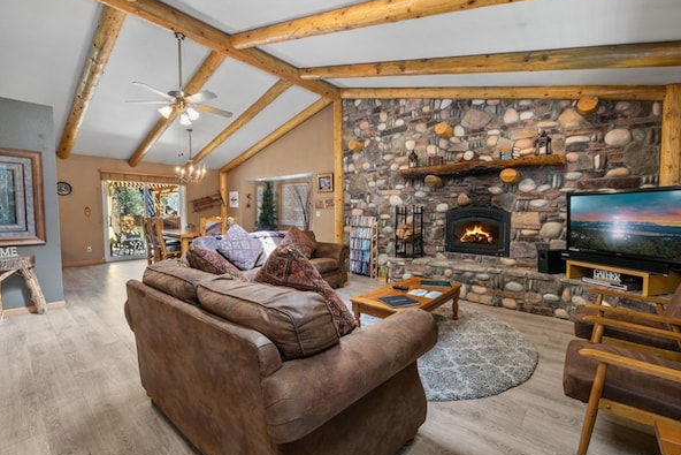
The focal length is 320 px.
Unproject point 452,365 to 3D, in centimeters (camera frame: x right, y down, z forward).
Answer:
(89, 109, 252)

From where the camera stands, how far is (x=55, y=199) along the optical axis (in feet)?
13.6

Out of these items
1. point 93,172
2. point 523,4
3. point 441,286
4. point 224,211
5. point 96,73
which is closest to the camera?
point 523,4

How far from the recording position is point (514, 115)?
430 cm

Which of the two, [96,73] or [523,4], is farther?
[96,73]

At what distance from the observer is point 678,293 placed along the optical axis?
221cm

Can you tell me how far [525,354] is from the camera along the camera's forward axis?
2.70m

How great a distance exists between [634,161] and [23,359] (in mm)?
6284

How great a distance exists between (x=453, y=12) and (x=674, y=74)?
2.26m

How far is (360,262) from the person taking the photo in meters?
5.92

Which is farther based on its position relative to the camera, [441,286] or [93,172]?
[93,172]

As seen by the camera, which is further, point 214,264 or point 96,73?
point 96,73

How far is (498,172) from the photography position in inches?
174

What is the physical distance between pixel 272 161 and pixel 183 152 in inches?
84.4

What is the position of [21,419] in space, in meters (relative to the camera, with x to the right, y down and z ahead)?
(-1.93, 1.16, 2.01)

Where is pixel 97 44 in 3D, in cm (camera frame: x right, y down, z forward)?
(-291, -219, 396)

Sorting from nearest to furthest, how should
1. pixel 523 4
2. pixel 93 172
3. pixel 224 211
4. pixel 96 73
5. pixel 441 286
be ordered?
pixel 523 4 → pixel 441 286 → pixel 96 73 → pixel 93 172 → pixel 224 211

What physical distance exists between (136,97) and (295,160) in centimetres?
312

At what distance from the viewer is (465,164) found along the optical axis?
444cm

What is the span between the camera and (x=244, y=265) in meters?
4.21

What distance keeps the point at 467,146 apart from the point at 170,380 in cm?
457

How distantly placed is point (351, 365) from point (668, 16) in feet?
10.5

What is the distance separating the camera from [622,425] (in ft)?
6.05
